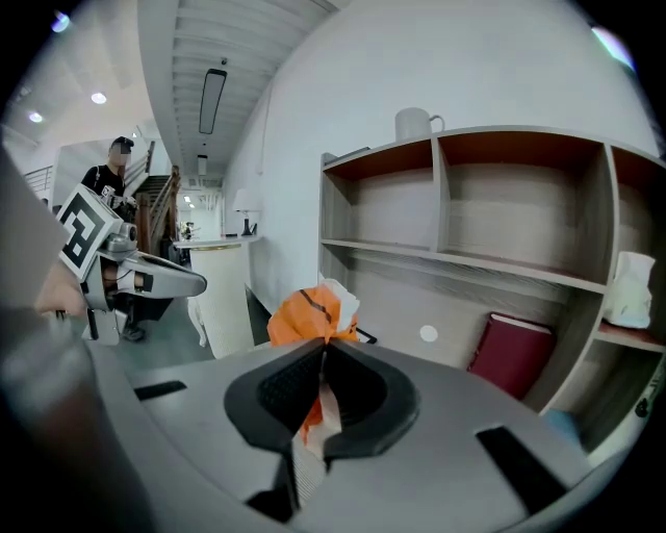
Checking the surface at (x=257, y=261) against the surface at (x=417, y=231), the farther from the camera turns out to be the surface at (x=257, y=261).
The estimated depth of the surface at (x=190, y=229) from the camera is 3144 mm.
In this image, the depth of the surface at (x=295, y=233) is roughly 831 mm.
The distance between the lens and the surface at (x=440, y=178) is 217 mm.
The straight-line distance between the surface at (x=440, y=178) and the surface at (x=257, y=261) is 1519 mm.
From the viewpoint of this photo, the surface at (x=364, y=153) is 312 mm away.
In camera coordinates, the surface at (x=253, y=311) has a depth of 1531 mm.
